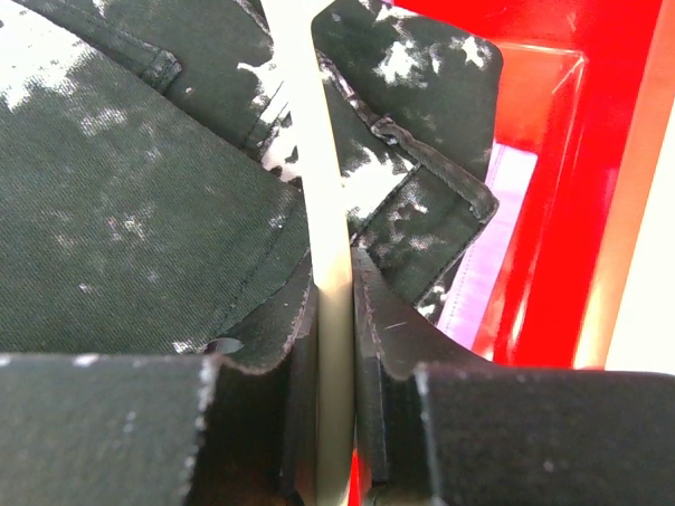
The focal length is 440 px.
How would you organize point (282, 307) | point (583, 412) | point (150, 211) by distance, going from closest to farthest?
point (583, 412) < point (282, 307) < point (150, 211)

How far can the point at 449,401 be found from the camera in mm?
37

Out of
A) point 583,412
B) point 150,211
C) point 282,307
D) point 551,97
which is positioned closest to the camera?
point 583,412

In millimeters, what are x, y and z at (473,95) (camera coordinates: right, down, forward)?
(56, -67, 185)

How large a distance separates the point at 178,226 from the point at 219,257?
18 millimetres

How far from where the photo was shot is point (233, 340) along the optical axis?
78mm

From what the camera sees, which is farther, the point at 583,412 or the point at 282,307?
the point at 282,307

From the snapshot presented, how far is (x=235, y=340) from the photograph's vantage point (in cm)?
7.8

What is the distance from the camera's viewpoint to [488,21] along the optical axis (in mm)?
228

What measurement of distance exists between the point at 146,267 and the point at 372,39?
0.13 metres

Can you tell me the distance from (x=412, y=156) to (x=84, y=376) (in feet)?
0.48

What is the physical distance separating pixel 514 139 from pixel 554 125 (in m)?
0.02

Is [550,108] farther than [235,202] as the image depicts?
Yes

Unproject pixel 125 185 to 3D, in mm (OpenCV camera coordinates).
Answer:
(-77, -25, 157)

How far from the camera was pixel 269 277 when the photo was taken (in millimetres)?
157

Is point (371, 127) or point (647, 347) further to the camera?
point (647, 347)

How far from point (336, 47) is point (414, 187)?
0.07m

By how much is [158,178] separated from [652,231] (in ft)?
0.83

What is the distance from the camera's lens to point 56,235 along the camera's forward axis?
14.9cm

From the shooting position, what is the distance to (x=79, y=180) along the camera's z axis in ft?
0.51

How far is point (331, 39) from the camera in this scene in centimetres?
18.1

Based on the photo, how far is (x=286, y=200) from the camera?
16.5 cm

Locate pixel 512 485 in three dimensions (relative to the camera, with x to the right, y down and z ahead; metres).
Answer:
(0.014, 0.018, 0.035)
